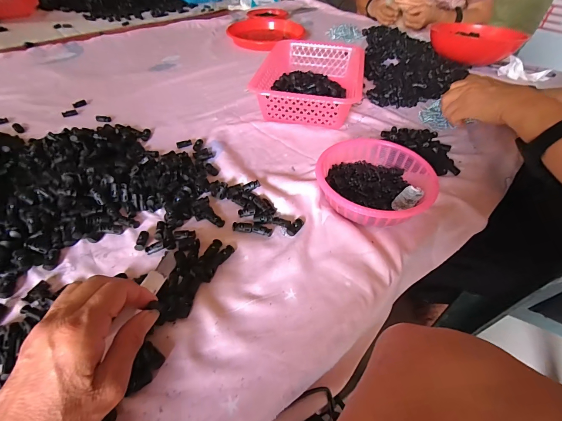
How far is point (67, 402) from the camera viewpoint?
0.183m

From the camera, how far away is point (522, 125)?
1.403 ft

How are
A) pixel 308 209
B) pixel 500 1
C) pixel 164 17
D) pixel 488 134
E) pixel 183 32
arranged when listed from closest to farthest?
pixel 308 209 < pixel 488 134 < pixel 183 32 < pixel 164 17 < pixel 500 1

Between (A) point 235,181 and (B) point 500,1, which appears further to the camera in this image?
(B) point 500,1

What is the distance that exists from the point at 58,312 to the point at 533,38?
2281 mm

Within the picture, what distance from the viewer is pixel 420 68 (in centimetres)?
70.0

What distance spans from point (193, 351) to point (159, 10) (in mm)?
1230

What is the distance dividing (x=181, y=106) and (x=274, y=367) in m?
0.543

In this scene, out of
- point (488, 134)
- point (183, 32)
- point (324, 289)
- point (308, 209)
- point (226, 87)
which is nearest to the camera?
point (324, 289)

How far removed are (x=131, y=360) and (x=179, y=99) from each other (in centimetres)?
56.2

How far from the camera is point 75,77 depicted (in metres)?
0.694

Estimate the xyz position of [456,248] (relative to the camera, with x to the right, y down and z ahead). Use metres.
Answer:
(0.276, 0.059, 0.455)

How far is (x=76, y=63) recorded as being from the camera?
29.24 inches

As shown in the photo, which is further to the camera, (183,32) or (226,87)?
(183,32)

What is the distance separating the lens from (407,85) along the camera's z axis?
660 mm

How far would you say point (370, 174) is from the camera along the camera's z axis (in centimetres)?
46.1

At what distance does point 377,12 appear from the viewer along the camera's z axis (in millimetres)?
1008

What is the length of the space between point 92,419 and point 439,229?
0.451 metres

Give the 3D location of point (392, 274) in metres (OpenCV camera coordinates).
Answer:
(0.140, 0.080, 0.361)

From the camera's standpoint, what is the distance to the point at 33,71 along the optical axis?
70.0 cm

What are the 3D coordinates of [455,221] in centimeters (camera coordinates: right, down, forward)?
(26.8, 1.6, 44.2)

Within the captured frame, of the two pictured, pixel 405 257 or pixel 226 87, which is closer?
pixel 405 257

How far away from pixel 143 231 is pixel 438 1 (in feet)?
4.005
